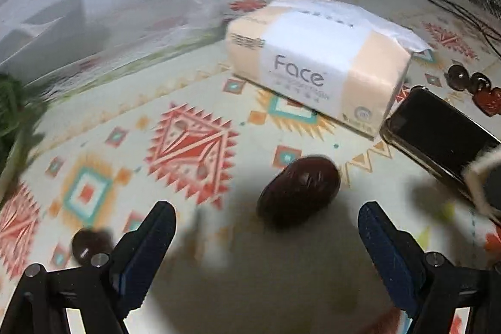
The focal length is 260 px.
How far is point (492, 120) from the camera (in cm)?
19.5
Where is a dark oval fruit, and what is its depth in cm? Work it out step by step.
Location: (306, 186)
Edges: (267, 223), (332, 162)
Size in the image = √((332 − 267)² + (223 − 162)²) = 89 px
Physical size ≈ 4.9 cm
Depth = focal length × physical size / size in the image = 260 × 4.9 / 89 = 14.3 cm
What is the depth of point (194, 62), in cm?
26.0
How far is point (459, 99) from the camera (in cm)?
21.6
